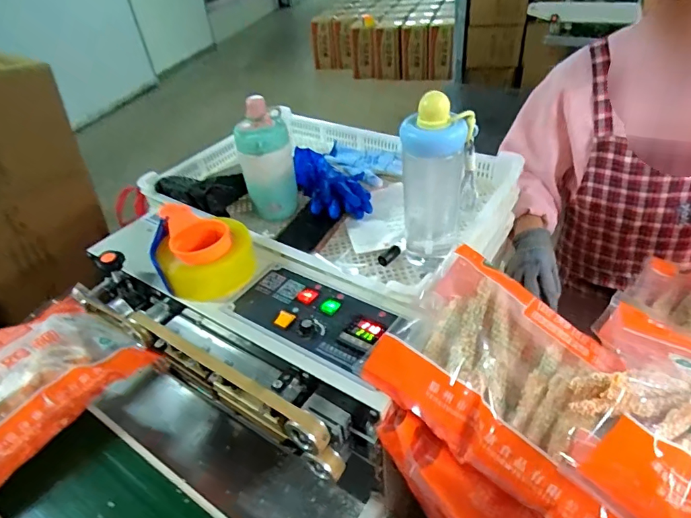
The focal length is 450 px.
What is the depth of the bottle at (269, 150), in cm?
73.8
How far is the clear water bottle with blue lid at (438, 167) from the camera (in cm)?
59.7
